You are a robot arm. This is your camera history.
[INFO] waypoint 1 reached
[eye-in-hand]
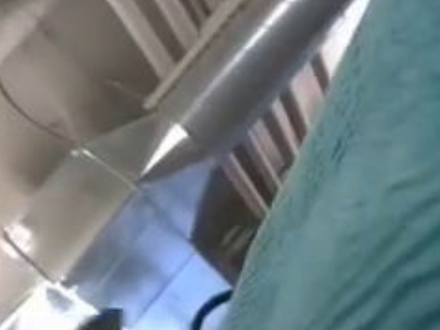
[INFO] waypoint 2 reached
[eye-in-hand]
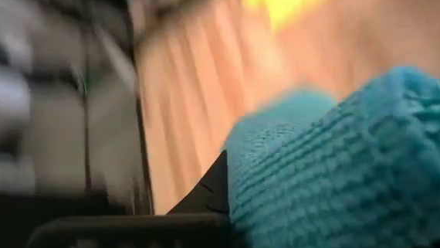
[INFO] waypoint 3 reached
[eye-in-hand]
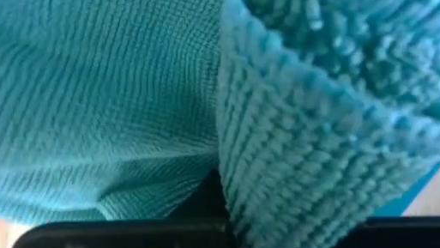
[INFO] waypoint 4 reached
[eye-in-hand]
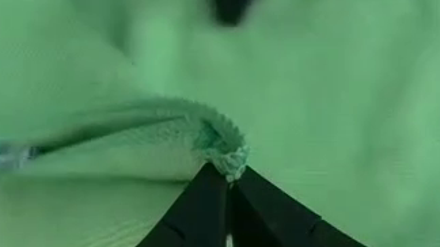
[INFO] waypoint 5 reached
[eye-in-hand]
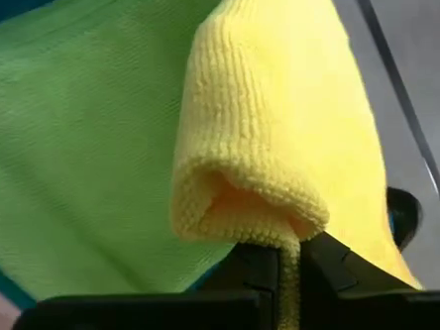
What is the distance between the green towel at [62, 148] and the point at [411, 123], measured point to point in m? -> 1.7 meters
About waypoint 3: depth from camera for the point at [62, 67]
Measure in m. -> 0.1 meters
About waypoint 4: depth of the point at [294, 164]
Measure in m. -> 0.2 meters
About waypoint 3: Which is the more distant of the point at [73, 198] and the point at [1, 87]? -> the point at [73, 198]
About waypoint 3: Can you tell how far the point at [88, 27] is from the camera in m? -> 0.1 meters
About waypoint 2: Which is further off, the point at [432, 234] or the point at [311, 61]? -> the point at [311, 61]
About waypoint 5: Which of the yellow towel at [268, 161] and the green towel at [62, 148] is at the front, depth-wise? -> the yellow towel
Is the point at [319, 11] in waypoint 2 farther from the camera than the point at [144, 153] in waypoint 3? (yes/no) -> yes
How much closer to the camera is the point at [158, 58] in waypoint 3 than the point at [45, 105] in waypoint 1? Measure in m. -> 2.1 meters
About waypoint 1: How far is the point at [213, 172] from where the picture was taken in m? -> 2.4 meters
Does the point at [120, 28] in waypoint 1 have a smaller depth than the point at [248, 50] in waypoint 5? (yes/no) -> no
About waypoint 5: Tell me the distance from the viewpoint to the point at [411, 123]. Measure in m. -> 1.5 meters
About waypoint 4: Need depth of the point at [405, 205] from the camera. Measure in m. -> 0.2 meters
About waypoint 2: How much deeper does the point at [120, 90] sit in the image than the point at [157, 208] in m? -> 0.2 meters
